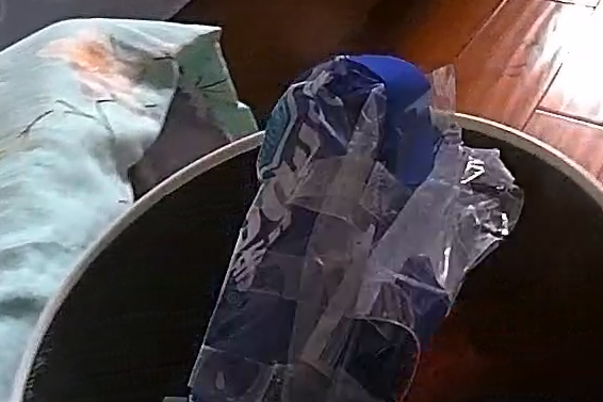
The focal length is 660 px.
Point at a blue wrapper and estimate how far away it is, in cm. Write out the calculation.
Position in the image: (370, 221)
Edge pixels: (231, 262), (410, 376)
Size in pixels = √((410 − 231)² + (376 − 262)²) = 212 px
Real size ≈ 3.8 cm
Distance from the camera = focal length × real size / size in pixels = 660 × 3.8 / 212 = 11.8 cm
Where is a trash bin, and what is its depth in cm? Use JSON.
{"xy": [571, 288], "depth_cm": 20.4}
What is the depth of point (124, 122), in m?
0.332
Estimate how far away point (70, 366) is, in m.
0.219
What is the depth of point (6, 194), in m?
0.255
